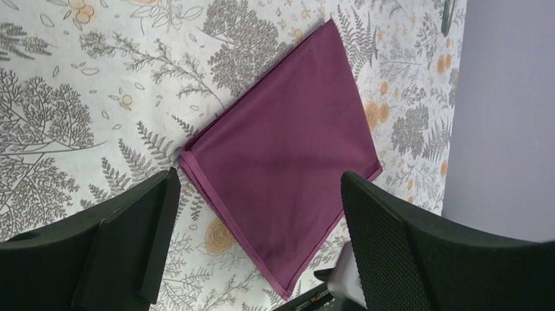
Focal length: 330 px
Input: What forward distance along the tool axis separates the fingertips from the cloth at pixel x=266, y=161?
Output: 11.8cm
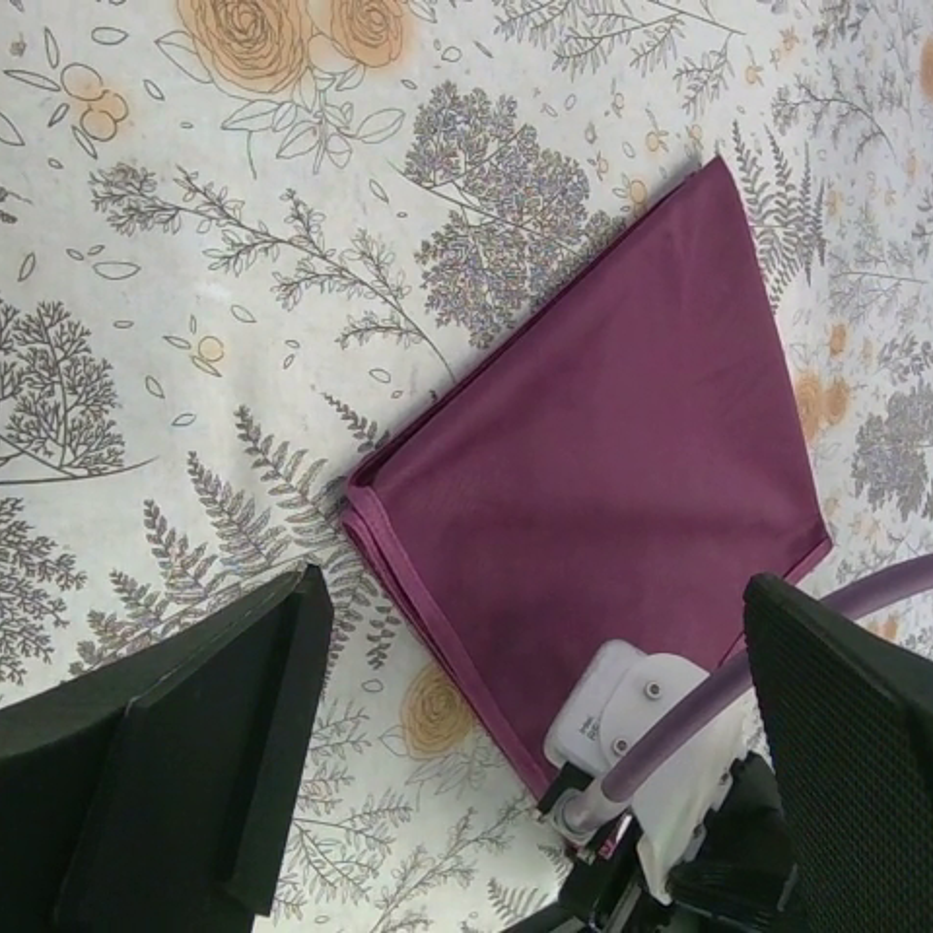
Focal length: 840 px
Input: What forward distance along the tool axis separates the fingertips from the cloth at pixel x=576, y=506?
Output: 13.7cm
